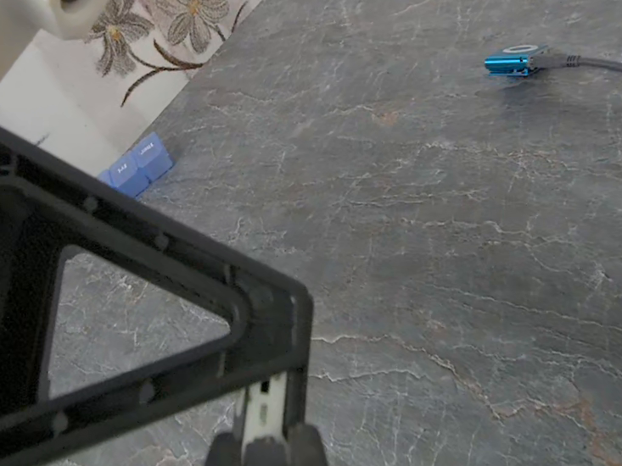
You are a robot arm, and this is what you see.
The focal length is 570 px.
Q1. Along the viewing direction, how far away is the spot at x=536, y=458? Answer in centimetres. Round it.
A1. 27 centimetres.

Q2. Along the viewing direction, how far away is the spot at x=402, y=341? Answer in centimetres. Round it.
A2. 32 centimetres.

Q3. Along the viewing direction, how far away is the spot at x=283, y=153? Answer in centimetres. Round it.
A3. 45 centimetres.

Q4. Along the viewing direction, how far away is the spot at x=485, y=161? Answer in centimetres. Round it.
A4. 36 centimetres.

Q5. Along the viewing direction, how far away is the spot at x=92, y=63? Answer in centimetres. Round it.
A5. 62 centimetres.

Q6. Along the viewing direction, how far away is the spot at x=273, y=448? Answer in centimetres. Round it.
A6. 9 centimetres.

